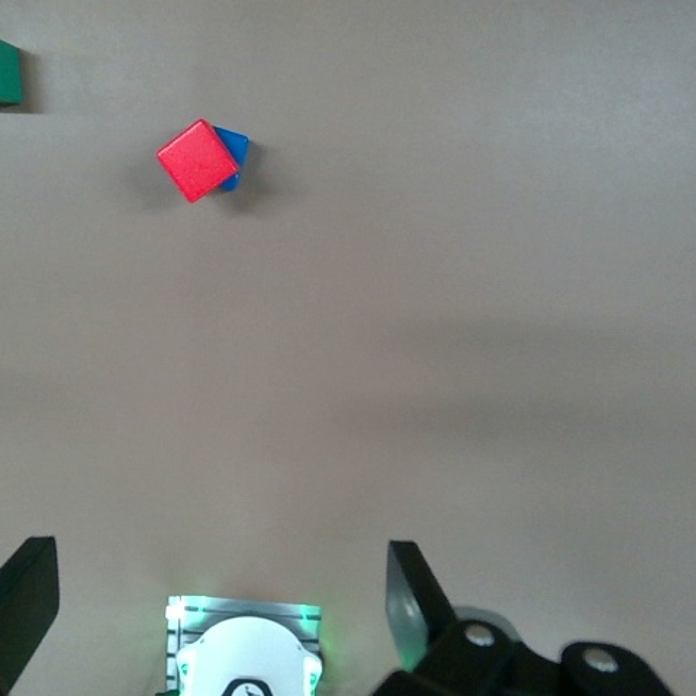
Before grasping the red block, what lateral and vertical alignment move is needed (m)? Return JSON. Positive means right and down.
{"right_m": -0.042, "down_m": -0.179}
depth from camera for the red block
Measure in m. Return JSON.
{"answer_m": 0.467}
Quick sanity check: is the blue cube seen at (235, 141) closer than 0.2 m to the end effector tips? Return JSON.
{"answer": false}
